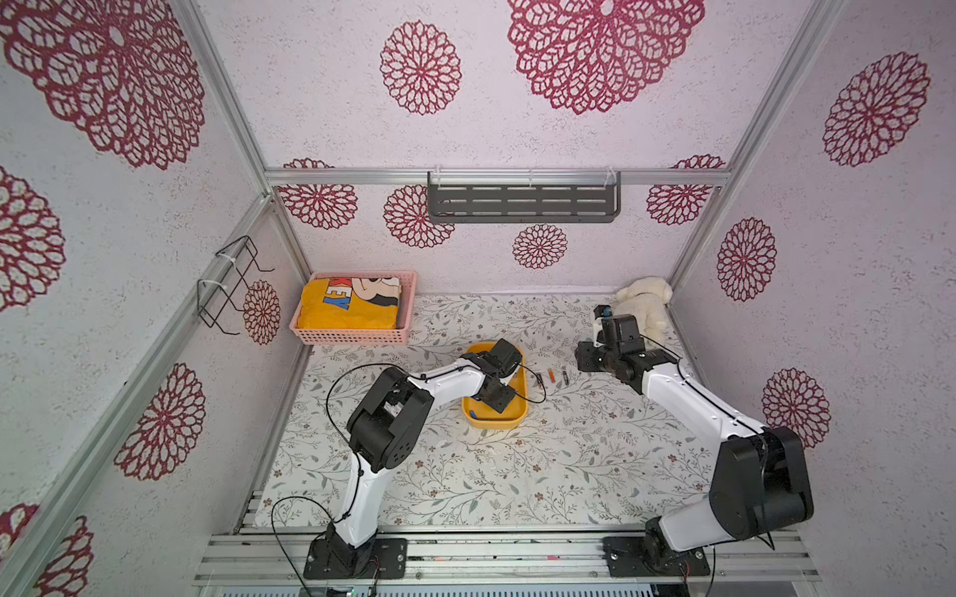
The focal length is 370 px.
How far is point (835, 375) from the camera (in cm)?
70.7
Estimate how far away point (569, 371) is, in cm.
105.6
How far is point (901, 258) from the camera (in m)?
0.594
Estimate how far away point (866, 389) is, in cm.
65.3
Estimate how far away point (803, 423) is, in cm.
77.6
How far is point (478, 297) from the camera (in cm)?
124.9
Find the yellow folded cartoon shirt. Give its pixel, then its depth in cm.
(373, 302), 112.4 cm
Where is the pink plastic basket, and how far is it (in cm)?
(334, 307), 109.7 cm
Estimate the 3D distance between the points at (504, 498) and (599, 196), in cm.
77.1
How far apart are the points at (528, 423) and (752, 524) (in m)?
0.547
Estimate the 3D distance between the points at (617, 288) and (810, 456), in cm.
67.4
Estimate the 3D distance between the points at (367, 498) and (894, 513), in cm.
85.9
